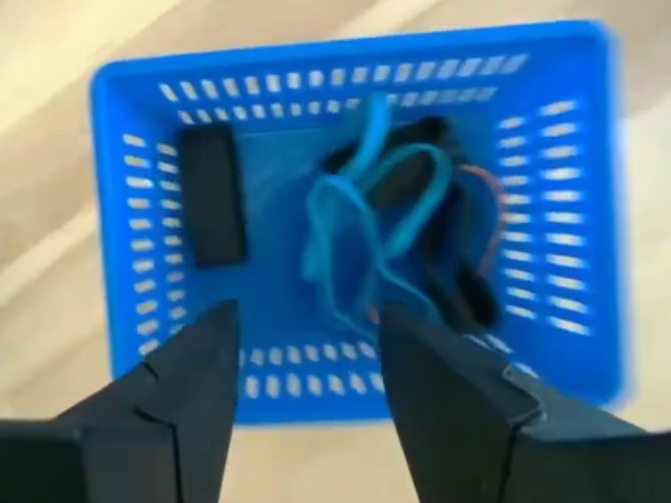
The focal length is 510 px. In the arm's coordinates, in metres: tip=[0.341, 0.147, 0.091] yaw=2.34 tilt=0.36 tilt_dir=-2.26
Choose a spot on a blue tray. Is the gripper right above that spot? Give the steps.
Blue tray: pixel (281, 200)
Spot straight below the gripper: (297, 284)
Error right in the image: about -0.006 m
Error up in the image: about 0.034 m
Image right, in the arm's axes = (cos(yaw), sin(yaw)) = (cos(2.34), sin(2.34)) = (-0.696, 0.718)
Image up, in the arm's axes = (-sin(yaw), cos(yaw)) = (-0.718, -0.696)
Move = error right * image right + error up * image up = -0.006 * (-0.696, 0.718) + 0.034 * (-0.718, -0.696) = (-0.020, -0.028) m
New position = tip + move = (0.341, 0.147) + (-0.020, -0.028) = (0.321, 0.119) m
Length of the move = sqrt((-0.020)^2 + (-0.028)^2) = 0.034 m
Lined up (within 0.02 m)? 0.034 >= 0.02, so no
